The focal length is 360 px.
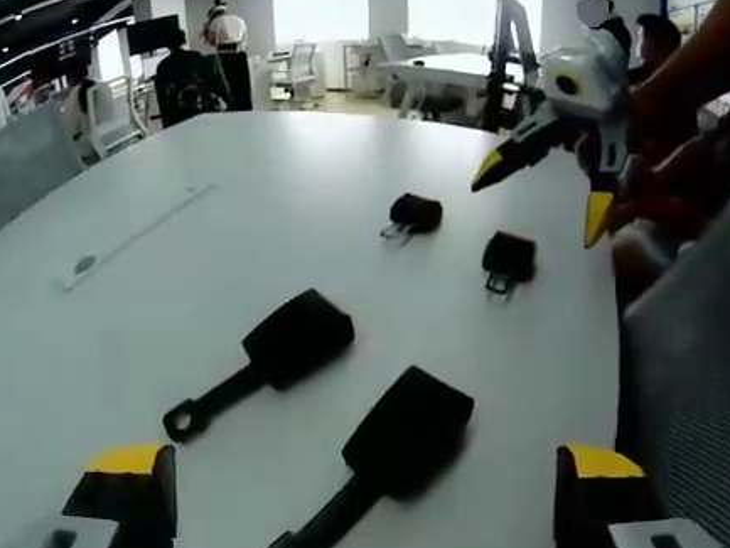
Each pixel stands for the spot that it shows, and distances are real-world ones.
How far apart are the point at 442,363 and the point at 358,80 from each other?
13.201ft

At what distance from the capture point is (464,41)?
10.113ft

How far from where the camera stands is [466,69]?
164.9 centimetres

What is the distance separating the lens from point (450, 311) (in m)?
0.295

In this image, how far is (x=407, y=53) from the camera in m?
2.144

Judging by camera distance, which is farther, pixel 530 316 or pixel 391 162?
pixel 391 162

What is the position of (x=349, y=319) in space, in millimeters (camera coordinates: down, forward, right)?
(34, 266, -11)

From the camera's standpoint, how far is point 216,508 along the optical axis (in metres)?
0.172

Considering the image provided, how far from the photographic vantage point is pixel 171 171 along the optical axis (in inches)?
23.72

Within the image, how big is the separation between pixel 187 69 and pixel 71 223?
2.280m

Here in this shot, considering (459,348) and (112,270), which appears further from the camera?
(112,270)

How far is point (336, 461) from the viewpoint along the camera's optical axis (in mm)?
201

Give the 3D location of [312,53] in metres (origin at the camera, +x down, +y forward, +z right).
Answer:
(-2.266, 3.123, -0.532)

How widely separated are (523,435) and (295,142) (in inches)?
24.63

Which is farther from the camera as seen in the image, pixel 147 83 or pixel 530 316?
pixel 147 83

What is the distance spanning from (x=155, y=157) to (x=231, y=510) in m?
0.777

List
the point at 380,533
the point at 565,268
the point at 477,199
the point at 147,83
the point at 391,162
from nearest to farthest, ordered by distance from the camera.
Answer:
1. the point at 380,533
2. the point at 565,268
3. the point at 477,199
4. the point at 391,162
5. the point at 147,83

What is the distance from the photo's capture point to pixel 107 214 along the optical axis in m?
0.484

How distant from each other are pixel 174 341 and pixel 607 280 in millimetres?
429

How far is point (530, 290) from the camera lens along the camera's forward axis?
0.309 m

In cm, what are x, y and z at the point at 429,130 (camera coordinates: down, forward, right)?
(-29.1, 67.5, 13.1)

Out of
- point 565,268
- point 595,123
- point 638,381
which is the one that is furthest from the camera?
point 565,268

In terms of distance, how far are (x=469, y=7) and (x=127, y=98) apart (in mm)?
3332
